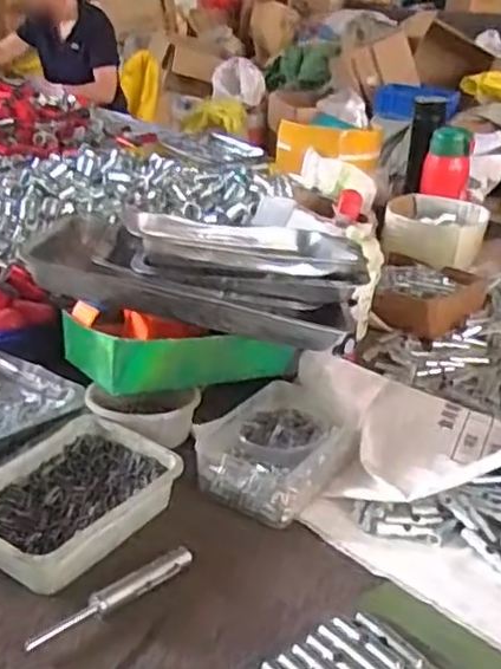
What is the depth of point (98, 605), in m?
0.53
